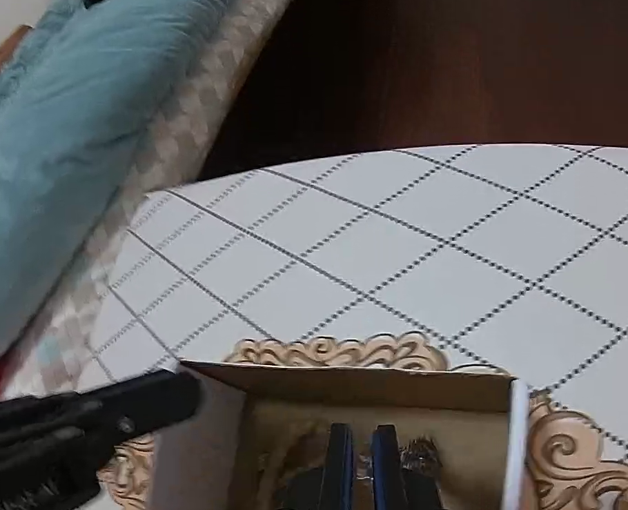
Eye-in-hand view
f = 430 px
So how far away from us is the spot at pixel (158,14) in this picture? Give it in cm. Roughly is fine. Digits only. 47
Is the ornate tray at (591,473) less than 10 centimeters away from where the picture was taken? No
distance from camera to the checked tabletop at (502,246)? Give it in cm. Roughly is fine. Digits only. 25
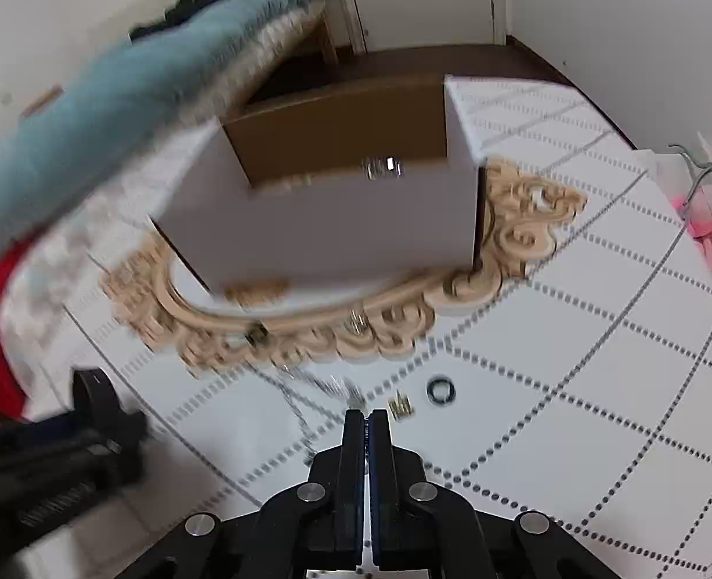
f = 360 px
So how far away from us is the spot at pixel (76,226) in this picture? Give it in cm. Roughly is fine. Digits only. 33
Is the spot at pixel (627,452) less than 30 centimeters away from where the picture was taken? Yes
distance from camera to the spot at pixel (527,410)? Give it in cm. Roughly is fine. Digits only. 14
